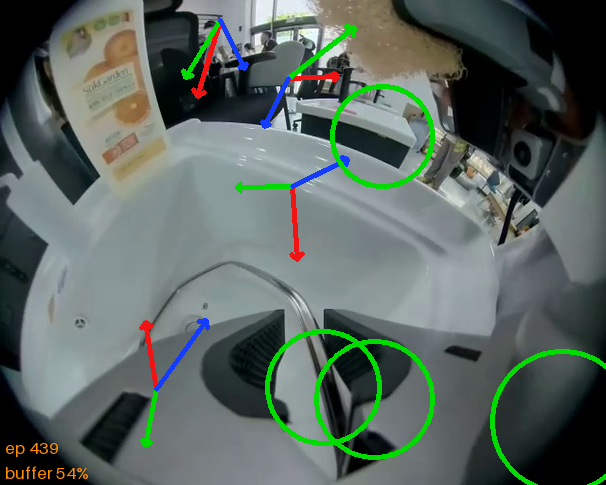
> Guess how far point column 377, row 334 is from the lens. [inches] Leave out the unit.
2.4
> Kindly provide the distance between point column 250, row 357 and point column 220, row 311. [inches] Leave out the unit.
7.0
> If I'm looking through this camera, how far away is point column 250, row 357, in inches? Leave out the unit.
2.5
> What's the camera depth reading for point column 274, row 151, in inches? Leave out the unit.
5.9
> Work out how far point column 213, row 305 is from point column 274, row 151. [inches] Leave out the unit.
9.7
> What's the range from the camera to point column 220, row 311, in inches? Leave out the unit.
7.8
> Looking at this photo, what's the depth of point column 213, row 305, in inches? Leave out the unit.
7.9
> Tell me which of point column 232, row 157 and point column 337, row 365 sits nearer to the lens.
point column 337, row 365
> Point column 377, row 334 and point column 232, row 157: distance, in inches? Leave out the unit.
8.5
